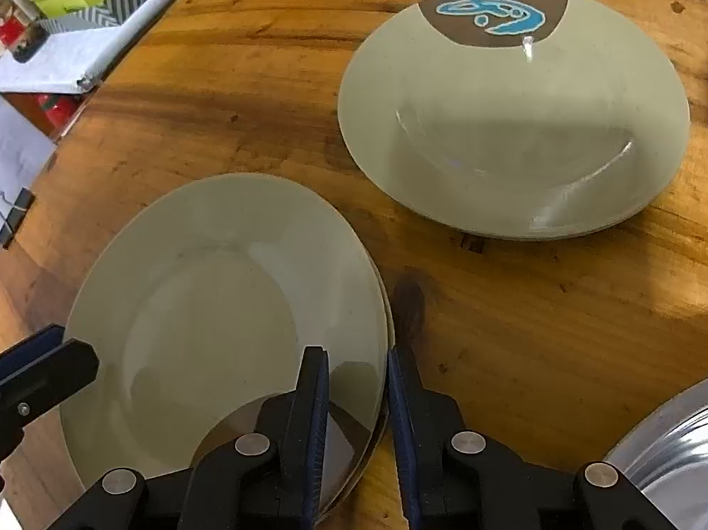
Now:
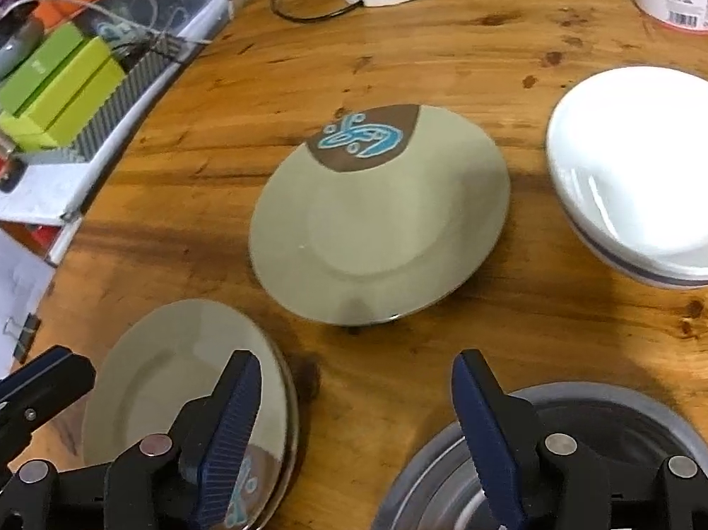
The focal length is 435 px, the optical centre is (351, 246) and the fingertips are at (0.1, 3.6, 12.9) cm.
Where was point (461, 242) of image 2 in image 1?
[634, 160]
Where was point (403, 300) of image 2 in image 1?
[556, 217]
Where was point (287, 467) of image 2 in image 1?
[380, 428]
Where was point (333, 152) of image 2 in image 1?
[455, 21]
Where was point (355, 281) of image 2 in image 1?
[486, 181]
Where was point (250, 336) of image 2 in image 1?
[331, 240]
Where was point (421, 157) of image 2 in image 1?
[572, 49]
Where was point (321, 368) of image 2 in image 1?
[426, 295]
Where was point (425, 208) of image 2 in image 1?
[582, 109]
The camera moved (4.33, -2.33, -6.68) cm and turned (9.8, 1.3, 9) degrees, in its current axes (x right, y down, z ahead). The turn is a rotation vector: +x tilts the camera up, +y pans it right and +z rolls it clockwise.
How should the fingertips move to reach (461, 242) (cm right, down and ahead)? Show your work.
Same point in image 1: (634, 160)
Lens distortion: too large to triangulate
Depth ≈ 20.8 cm
Right of the camera = (x - centre x) × depth / focal length = (461 - 351) × 20.8 / 435 = 5.3 cm
Down from the camera = (y - centre y) × depth / focal length = (242 - 246) × 20.8 / 435 = -0.2 cm
Offset = (right, down, depth) - fingertips = (5.3, -0.2, 20.8) - (0.1, 3.6, 12.9) = (5.2, -3.8, 7.9) cm
Between the fingers? no
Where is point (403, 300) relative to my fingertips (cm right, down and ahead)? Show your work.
Same point in image 1: (556, 217)
Lens distortion: too large to triangulate
Depth ≈ 20.1 cm
Right of the camera = (x - centre x) × depth / focal length = (403 - 351) × 20.1 / 435 = 2.4 cm
Down from the camera = (y - centre y) × depth / focal length = (300 - 246) × 20.1 / 435 = 2.5 cm
Offset = (right, down, depth) - fingertips = (2.4, 2.5, 20.1) - (0.1, 3.6, 12.9) = (2.3, -1.1, 7.2) cm
Between the fingers? no
